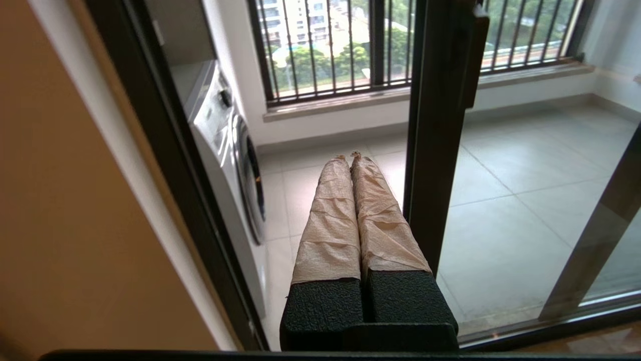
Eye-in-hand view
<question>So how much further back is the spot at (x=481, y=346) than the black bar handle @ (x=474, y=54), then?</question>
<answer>656 millimetres</answer>
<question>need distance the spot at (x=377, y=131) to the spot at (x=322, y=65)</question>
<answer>608 millimetres</answer>
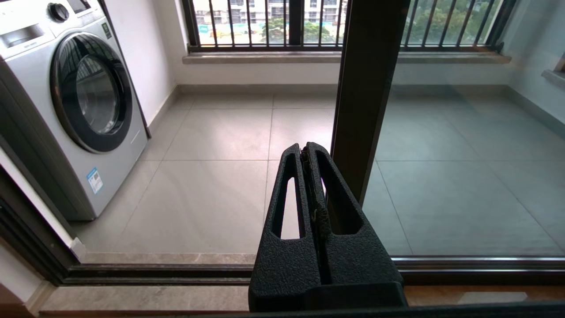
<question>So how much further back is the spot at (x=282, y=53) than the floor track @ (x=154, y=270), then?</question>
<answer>1182 millimetres</answer>
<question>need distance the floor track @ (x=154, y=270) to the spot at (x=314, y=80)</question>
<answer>1691 millimetres</answer>
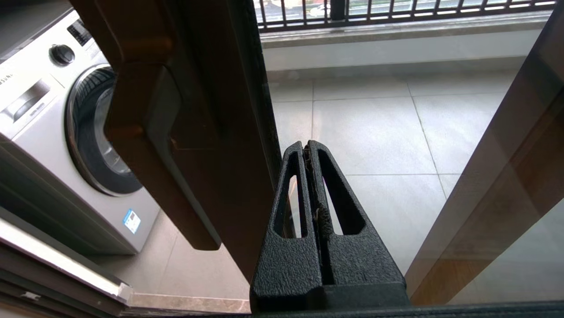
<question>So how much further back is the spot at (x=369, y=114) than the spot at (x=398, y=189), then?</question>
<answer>316 millimetres</answer>
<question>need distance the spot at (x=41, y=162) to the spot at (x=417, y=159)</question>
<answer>1489 millimetres</answer>
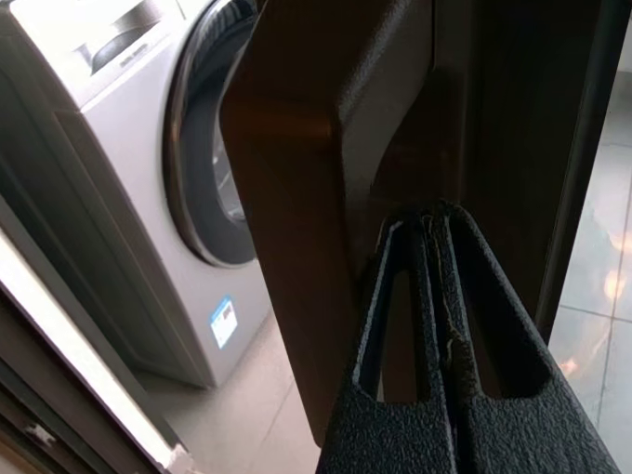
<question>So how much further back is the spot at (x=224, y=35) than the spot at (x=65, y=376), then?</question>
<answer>132 millimetres</answer>
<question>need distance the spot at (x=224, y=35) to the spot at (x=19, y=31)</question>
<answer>298 millimetres</answer>
